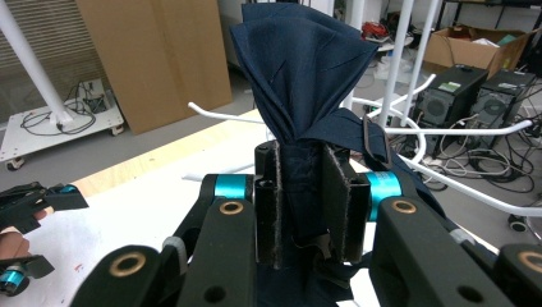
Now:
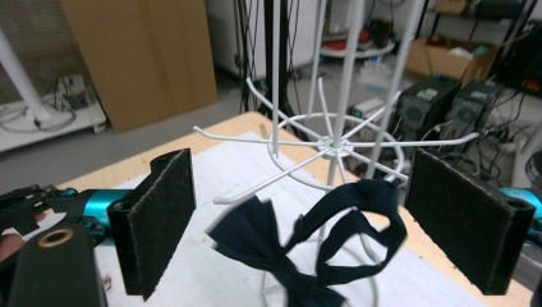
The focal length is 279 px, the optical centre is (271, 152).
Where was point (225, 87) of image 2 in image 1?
[240, 87]
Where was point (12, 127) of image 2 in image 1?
[37, 130]
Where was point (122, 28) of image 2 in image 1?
[136, 31]
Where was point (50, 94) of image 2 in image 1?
[72, 98]
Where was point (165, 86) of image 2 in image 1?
[180, 87]
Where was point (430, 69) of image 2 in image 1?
[452, 61]
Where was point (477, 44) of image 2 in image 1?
[504, 32]
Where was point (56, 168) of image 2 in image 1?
[77, 170]
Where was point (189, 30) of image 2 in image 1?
[203, 30]
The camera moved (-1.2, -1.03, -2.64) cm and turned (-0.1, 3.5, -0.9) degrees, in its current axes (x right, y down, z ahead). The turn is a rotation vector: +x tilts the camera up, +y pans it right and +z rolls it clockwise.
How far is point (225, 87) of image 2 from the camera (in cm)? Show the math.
In image 1: (240, 87)
Lens distortion: small
Without the rotation = (240, 87) rotated by (0.1, -3.5, 0.9) degrees = (224, 85)
Parallax in y = 85 - 87 = -2 px, too small to triangulate
Depth ~ 241.7 cm
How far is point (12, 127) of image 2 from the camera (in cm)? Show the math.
In image 1: (37, 130)
Lens distortion: small
Without the rotation = (37, 130) rotated by (0.1, -3.5, 0.9) degrees = (7, 124)
Parallax in x = 7 - 12 = -5 px, too small to triangulate
Depth ~ 175.1 cm
